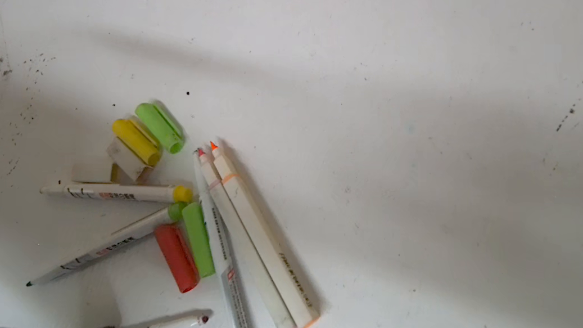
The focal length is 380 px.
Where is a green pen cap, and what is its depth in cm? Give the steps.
Position in the image: (154, 117)
Opposite edges: (142, 103), (181, 148)
Size in pixels = sqrt((181 - 142)^2 + (148 - 103)^2) = 60 px
True size ≈ 4.3 cm
Depth = focal length * true size / size in pixels = 380 * 4.3 / 60 = 27.2 cm
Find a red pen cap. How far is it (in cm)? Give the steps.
Position in the image: (169, 234)
Opposite edges: (164, 225), (192, 288)
Size in pixels = sqrt((192 - 164)^2 + (288 - 225)^2) = 69 px
True size ≈ 4.2 cm
Depth = focal length * true size / size in pixels = 380 * 4.2 / 69 = 23.1 cm
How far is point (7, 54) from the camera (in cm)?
33.2
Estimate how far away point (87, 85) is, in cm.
29.6
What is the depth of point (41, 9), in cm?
33.0
